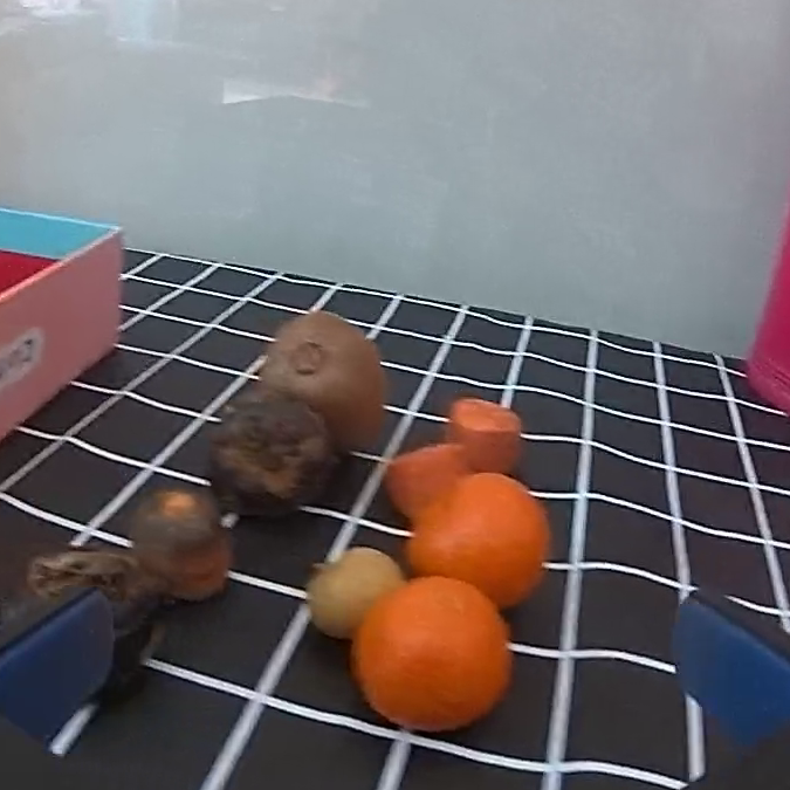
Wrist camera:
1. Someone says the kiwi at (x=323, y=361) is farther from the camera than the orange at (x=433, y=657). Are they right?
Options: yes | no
yes
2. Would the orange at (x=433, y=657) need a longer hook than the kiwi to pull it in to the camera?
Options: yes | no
no
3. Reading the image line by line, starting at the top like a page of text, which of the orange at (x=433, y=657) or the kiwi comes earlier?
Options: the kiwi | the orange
the kiwi
